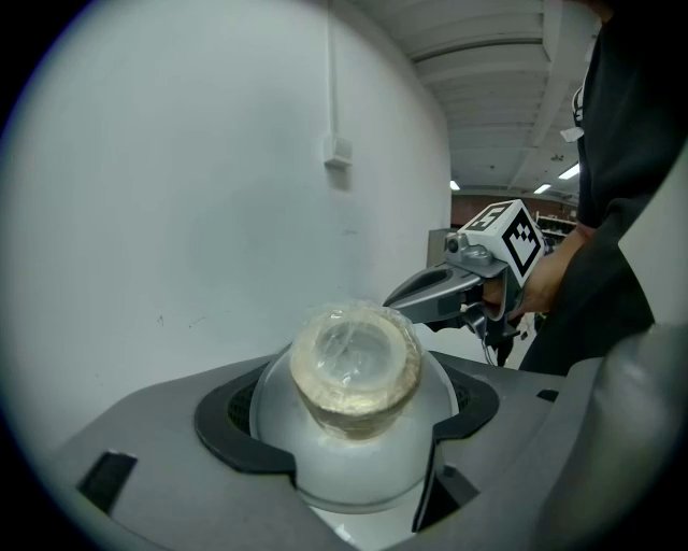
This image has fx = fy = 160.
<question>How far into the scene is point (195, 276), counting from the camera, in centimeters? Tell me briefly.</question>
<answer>From the viewpoint of this photo, point (195, 276) is 27.4 cm away.</answer>
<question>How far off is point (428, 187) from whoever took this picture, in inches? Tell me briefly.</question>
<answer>Looking through the camera, point (428, 187) is about 43.9 in away.</answer>
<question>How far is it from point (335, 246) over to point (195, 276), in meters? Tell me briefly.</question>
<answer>Point (335, 246) and point (195, 276) are 0.410 m apart.</answer>
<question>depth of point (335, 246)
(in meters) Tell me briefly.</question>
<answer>From where the picture was taken, point (335, 246) is about 0.549 m away.</answer>
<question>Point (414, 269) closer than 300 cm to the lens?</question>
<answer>yep</answer>
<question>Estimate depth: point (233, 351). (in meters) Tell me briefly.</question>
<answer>Looking through the camera, point (233, 351) is about 0.353 m away.</answer>
